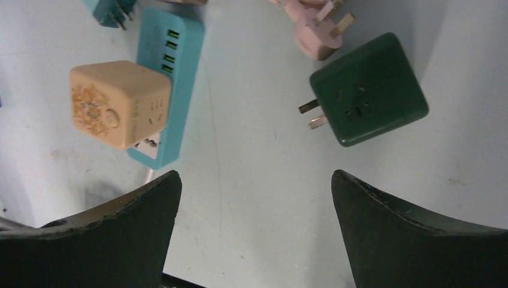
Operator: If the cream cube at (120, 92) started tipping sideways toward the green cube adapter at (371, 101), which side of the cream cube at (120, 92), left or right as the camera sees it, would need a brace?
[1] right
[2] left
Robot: 1
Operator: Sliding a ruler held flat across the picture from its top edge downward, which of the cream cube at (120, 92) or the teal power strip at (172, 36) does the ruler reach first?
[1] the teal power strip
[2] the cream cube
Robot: 1
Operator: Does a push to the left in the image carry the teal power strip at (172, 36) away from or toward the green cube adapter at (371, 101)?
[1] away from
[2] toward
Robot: 1
